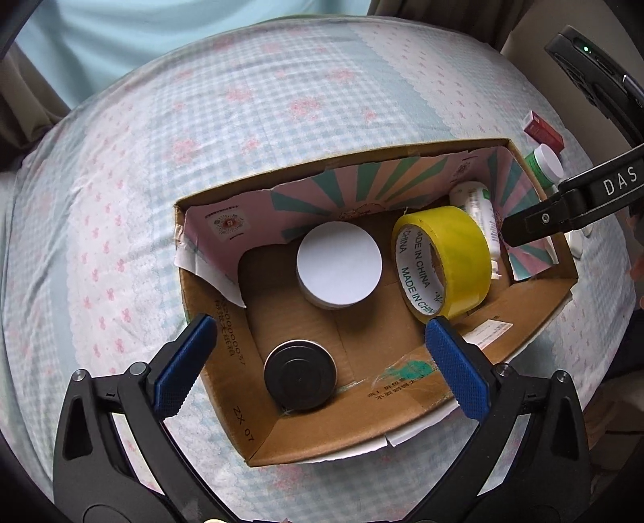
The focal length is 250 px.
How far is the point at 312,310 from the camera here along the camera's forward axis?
0.222 m

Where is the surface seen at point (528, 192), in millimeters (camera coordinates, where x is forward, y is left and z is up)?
(189, -216, 56)

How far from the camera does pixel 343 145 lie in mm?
286

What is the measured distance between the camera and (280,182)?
0.166 meters

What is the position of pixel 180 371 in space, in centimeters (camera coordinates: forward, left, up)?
(7.5, 5.4, -4.8)

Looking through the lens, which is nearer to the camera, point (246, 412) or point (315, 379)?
point (246, 412)

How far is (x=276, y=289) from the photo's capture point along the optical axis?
22.4 centimetres

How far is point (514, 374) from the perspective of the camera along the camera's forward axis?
2.31 inches

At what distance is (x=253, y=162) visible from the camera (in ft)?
0.893

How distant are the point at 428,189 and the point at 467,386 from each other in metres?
0.201

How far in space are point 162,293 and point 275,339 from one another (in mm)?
131

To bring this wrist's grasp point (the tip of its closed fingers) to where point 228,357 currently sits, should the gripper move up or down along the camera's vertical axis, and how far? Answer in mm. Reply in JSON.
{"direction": "down", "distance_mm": 39}

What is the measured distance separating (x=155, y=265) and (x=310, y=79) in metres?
0.343

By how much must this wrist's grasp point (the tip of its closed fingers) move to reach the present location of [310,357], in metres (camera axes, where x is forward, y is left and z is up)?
(0.035, 0.008, -0.045)

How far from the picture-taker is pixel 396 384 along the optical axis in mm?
155

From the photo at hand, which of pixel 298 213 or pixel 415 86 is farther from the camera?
pixel 415 86

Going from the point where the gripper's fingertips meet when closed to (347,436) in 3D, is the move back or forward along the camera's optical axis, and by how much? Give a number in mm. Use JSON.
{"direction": "back", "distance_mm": 21}

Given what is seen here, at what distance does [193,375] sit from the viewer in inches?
3.32

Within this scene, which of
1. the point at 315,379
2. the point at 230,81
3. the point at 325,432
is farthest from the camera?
the point at 230,81

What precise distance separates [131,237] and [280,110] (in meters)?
0.255

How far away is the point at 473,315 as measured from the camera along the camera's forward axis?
0.209 meters

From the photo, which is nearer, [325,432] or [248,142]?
[325,432]

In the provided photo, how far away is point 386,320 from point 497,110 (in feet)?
1.573

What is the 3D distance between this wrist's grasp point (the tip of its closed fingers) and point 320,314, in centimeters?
9.5

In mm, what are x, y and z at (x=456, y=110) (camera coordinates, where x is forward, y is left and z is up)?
(335, -230, 233)

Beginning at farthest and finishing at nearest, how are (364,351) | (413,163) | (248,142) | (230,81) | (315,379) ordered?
(230,81) → (248,142) → (364,351) → (413,163) → (315,379)

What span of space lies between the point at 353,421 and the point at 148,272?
0.247 metres
